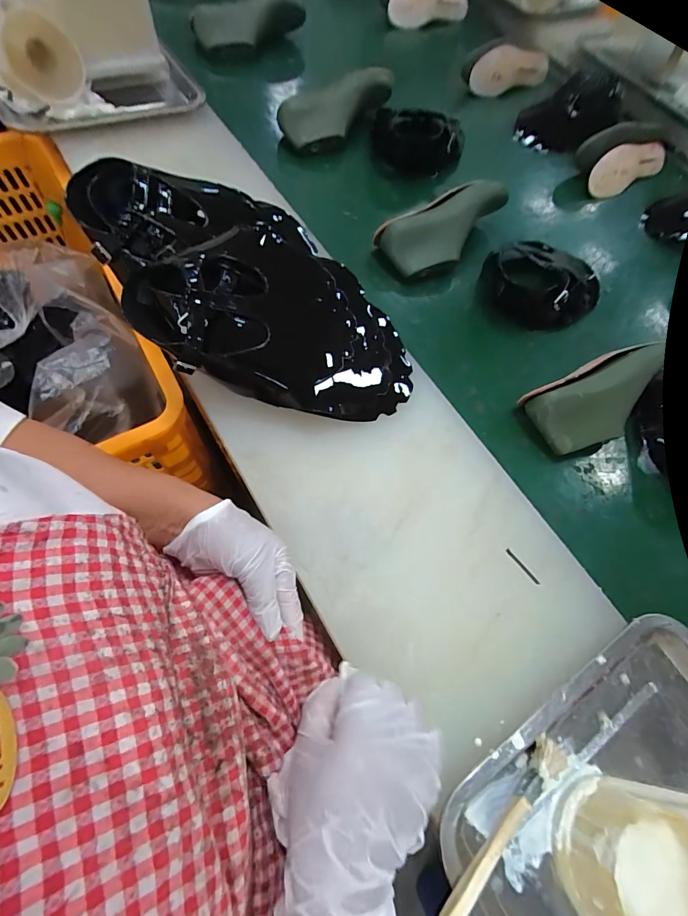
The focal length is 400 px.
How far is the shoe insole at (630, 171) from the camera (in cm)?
78.2
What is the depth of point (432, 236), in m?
0.581
